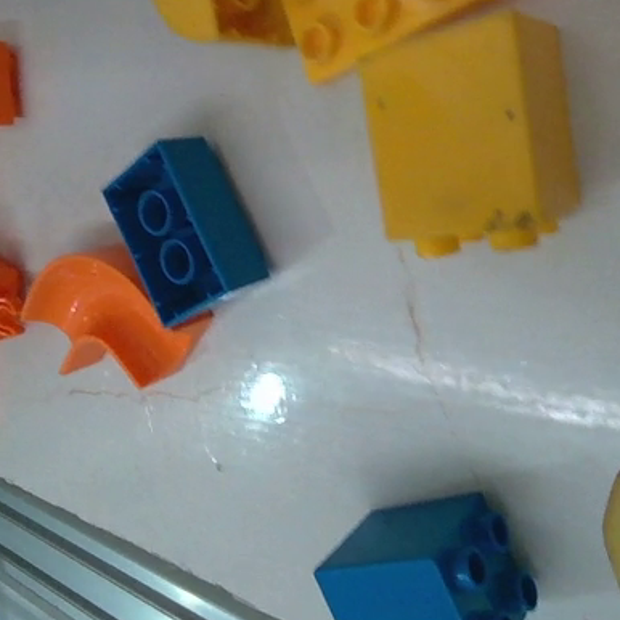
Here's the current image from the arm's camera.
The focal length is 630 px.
So how far away from us is the curved orange lego near column 87, row 294 in this picture? Roughly is fine.
23 cm.

Is the yellow block near column 469, row 127 more than 9 cm in width? Yes or no?
No.

What's the camera's distance to the stray blue brick near column 426, row 580? Roughly is fine.
14 cm.

